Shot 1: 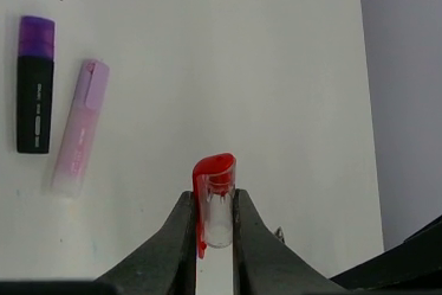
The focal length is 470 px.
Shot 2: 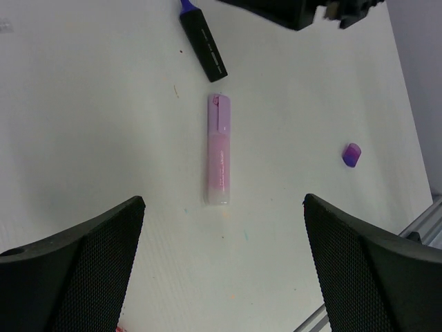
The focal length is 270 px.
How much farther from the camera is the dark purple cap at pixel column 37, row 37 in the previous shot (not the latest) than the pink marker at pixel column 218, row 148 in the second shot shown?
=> 7.3 centimeters
